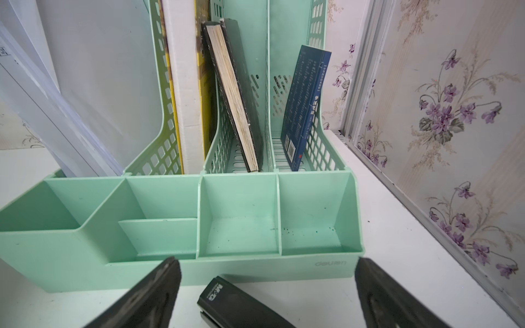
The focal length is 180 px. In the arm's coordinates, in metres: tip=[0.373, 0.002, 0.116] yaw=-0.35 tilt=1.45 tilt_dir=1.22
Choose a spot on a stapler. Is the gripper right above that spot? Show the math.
Stapler: at (235, 304)
Spot straight below the gripper: (263, 325)
Offset right in the picture ≈ -0.023 m
Offset up in the picture ≈ 0.013 m
Picture right, in the arm's axes = (cos(yaw), sin(yaw)) = (cos(-0.35), sin(-0.35)) = (0.939, -0.343)
Picture up, in the arm's axes = (-sin(yaw), cos(yaw)) = (0.343, 0.939)
Move = offset right * picture right + offset up * picture up = -0.023 * (0.939, -0.343) + 0.013 * (0.343, 0.939) = (-0.017, 0.020) m
New position = tip + move = (0.373, 0.002) + (-0.017, 0.020) = (0.356, 0.022) m
Distance to move = sqrt((-0.017)^2 + 0.020^2) = 0.026 m
Lined up (within 0.02 m)? 0.026 >= 0.02, so no
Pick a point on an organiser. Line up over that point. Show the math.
Organiser: at (85, 255)
Spot straight below the gripper: (263, 325)
Offset right in the picture ≈ -0.155 m
Offset up in the picture ≈ 0.039 m
Picture right, in the arm's axes = (cos(yaw), sin(yaw)) = (cos(-0.35), sin(-0.35)) = (0.939, -0.343)
Picture up, in the arm's axes = (-sin(yaw), cos(yaw)) = (0.343, 0.939)
Move = offset right * picture right + offset up * picture up = -0.155 * (0.939, -0.343) + 0.039 * (0.343, 0.939) = (-0.132, 0.090) m
New position = tip + move = (0.373, 0.002) + (-0.132, 0.090) = (0.241, 0.092) m
Distance to move = sqrt((-0.132)^2 + 0.090^2) = 0.160 m
Lined up before the move (within 0.02 m)? 0.160 >= 0.02, so no
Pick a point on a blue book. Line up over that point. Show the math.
Blue book: at (305, 108)
Spot straight below the gripper: (263, 325)
Offset right in the picture ≈ 0.070 m
Offset up in the picture ≈ 0.254 m
Picture right, in the arm's axes = (cos(yaw), sin(yaw)) = (cos(-0.35), sin(-0.35)) = (0.939, -0.343)
Picture up, in the arm's axes = (-sin(yaw), cos(yaw)) = (0.343, 0.939)
Move = offset right * picture right + offset up * picture up = 0.070 * (0.939, -0.343) + 0.254 * (0.343, 0.939) = (0.153, 0.214) m
New position = tip + move = (0.373, 0.002) + (0.153, 0.214) = (0.526, 0.216) m
Distance to move = sqrt(0.153^2 + 0.214^2) = 0.263 m
Lined up before the move (within 0.02 m)? 0.263 >= 0.02, so no
